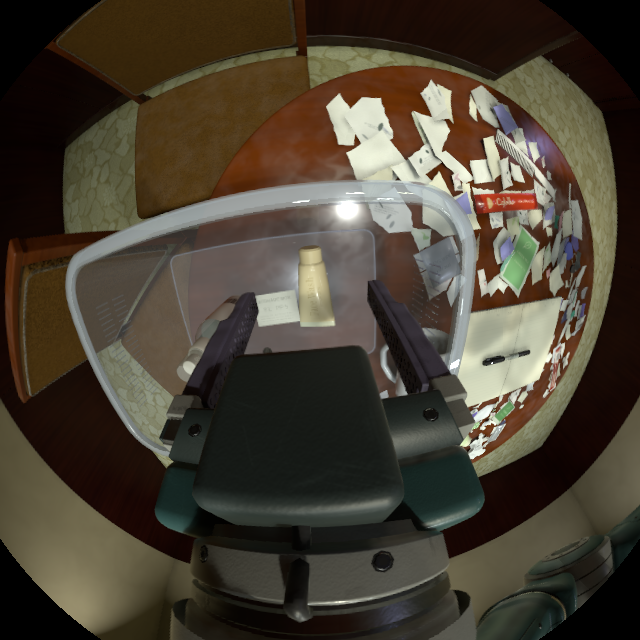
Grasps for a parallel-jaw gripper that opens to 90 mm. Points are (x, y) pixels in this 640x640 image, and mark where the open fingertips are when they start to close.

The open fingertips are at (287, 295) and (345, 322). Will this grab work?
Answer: Yes

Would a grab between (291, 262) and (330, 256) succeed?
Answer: Yes

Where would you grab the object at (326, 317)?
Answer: [[290, 289], [338, 286]]

